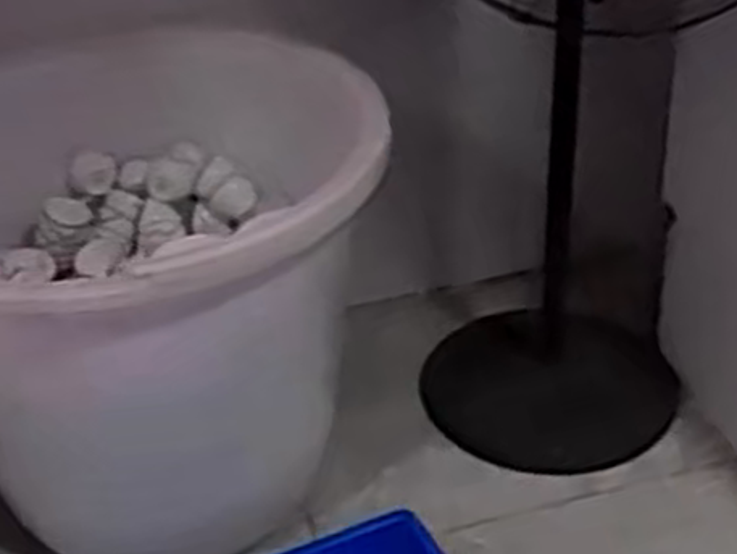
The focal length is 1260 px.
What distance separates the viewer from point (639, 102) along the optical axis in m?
1.800

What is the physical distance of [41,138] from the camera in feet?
6.116

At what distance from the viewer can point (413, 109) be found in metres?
1.944

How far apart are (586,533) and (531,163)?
0.580 m

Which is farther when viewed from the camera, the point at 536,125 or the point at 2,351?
the point at 536,125

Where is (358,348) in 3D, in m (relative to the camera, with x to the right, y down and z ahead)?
(-0.017, 0.122, 2.159)

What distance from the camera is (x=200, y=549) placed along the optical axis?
75.02 inches

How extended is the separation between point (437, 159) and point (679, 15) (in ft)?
1.779

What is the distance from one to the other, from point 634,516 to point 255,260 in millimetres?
794

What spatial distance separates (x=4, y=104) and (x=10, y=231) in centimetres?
18.6

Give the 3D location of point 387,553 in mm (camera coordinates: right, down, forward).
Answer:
(24, 346, 1568)

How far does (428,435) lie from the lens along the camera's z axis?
2.019m

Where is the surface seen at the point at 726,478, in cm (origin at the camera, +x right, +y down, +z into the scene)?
(55.4, 31.2, 194.4)

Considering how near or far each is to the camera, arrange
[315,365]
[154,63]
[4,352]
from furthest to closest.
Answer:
[154,63] > [315,365] > [4,352]

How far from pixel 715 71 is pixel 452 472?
2.353ft

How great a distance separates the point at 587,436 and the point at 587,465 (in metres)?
0.054

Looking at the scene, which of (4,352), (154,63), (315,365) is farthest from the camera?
(154,63)

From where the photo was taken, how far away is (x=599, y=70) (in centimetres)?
174.6

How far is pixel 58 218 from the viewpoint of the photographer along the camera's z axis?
73.42 inches

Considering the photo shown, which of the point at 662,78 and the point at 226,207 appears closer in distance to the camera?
the point at 662,78

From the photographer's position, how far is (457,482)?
6.350ft

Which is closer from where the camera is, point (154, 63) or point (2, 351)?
point (2, 351)

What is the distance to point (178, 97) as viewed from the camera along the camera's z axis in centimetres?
186.7
